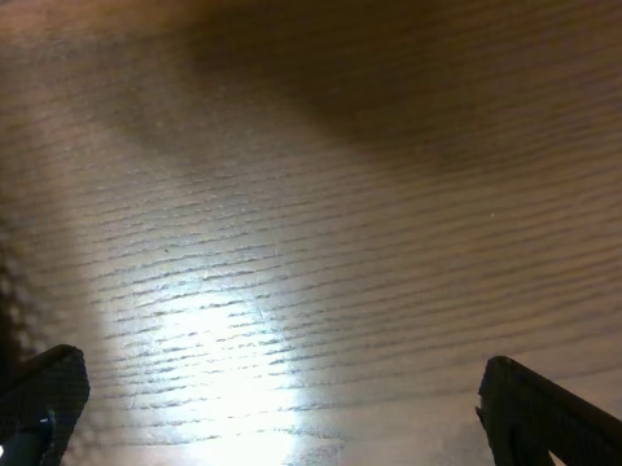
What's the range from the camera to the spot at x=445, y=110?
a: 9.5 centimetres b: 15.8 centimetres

b: 15.8 centimetres

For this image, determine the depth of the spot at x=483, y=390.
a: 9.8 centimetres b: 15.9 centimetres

a: 9.8 centimetres

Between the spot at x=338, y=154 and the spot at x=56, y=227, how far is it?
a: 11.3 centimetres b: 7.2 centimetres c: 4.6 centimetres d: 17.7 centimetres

a: 11.3 centimetres

